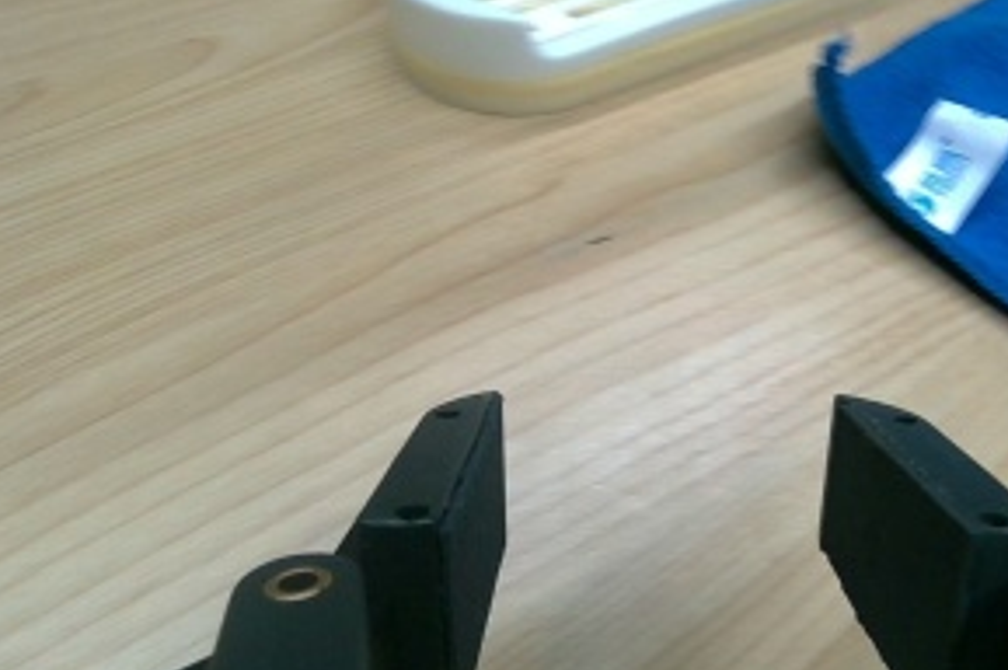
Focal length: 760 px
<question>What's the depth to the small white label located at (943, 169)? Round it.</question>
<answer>0.18 m.</answer>
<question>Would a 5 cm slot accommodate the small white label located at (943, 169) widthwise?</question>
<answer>Yes.</answer>
